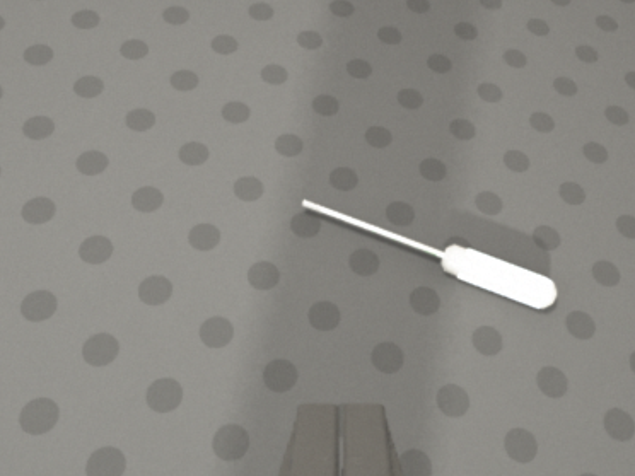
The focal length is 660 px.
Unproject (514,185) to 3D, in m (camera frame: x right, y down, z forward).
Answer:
(0.111, -0.030, 0.364)

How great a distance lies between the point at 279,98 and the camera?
0.38m

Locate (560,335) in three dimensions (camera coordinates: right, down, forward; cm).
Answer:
(12.2, 4.9, 32.1)

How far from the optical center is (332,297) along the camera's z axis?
32.1 centimetres

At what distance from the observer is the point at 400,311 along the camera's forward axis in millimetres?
320

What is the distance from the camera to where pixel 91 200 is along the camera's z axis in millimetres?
336

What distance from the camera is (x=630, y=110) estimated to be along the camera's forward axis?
1.313ft

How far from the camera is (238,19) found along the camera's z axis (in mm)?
406

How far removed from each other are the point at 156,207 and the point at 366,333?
0.12m

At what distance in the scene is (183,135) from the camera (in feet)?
1.18

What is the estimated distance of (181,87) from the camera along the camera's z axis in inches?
14.82

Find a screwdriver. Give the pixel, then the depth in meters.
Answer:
[473,267], 0.320 meters
